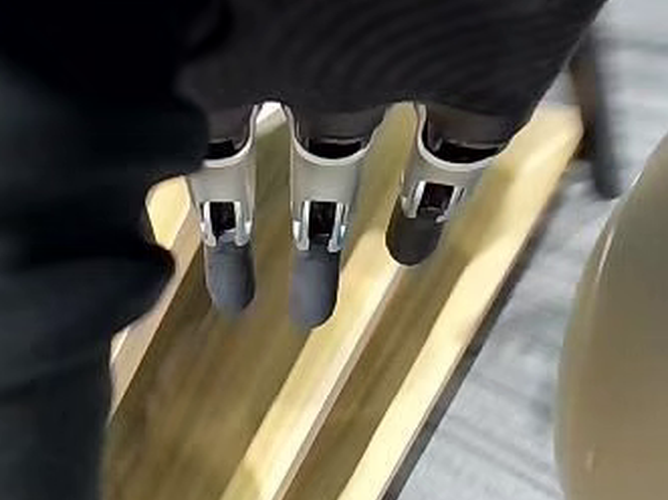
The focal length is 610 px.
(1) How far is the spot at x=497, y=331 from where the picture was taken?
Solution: 61.9 cm
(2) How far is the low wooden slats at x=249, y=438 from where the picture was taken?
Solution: 38.5 cm
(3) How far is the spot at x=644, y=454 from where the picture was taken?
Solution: 13.7 cm
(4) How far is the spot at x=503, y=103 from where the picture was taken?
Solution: 9.4 cm
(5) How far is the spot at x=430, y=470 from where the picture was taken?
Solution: 59.5 cm
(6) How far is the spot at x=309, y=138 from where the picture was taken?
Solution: 12.4 cm
